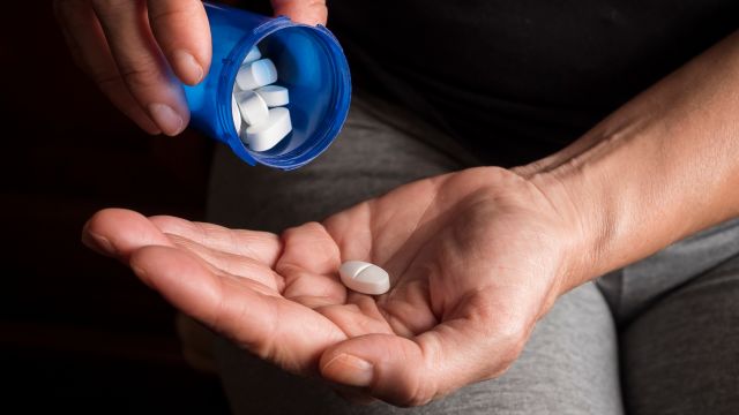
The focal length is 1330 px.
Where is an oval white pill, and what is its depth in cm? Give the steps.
Pixel: (269, 130)
Edge pixels: (248, 145), (289, 114)
Span in the image = √((289 − 248)² + (145 − 114)²) = 51 px
Physical span ≈ 1.7 cm
Depth = focal length × physical span / span in the image = 1330 × 1.7 / 51 = 44.3 cm
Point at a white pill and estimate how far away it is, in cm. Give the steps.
Pixel: (365, 277)
Edge pixels: (338, 269), (389, 286)
Span in the image = √((389 − 338)² + (286 − 269)²) = 54 px
Physical span ≈ 1.6 cm
Depth = focal length × physical span / span in the image = 1330 × 1.6 / 54 = 39.4 cm
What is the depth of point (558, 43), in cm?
48.2
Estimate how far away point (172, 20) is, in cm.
38.3
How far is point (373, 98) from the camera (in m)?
0.528
